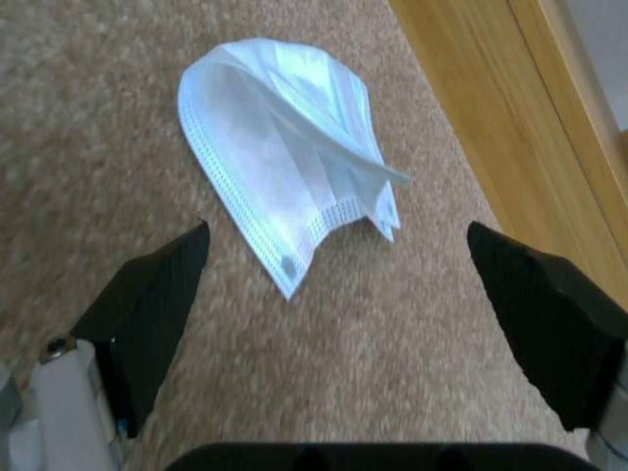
i need the depth for the mask near <288, 164>
Options: 9.4cm | 25.3cm | 15.4cm | 41.6cm
15.4cm
How far is the spot at <568, 402> from me, looking through this camera?
Options: 8.1cm | 16.1cm
8.1cm
depth of the spot at <169, 248>
Options: 9.6cm | 3.0cm | 17.2cm | 5.4cm
9.6cm
Camera-to-spot at <214, 267> range?
Options: 8.2cm | 12.9cm | 20.3cm | 31.9cm
12.9cm
Farther one, the spot at <526, 276> or the spot at <488, 314>?
Options: the spot at <488, 314> | the spot at <526, 276>
the spot at <488, 314>
Depth reading at the spot at <284, 170>?
Options: 15.3cm | 34.3cm | 22.9cm
15.3cm
Estimate the real-world distance between the mask near <288, 164> and the spot at <526, 276>.
Options: 10.3cm | 20.8cm
10.3cm
Give me the range from the camera to the spot at <333, 103>.
Options: 17.9cm | 34.8cm | 9.2cm
17.9cm
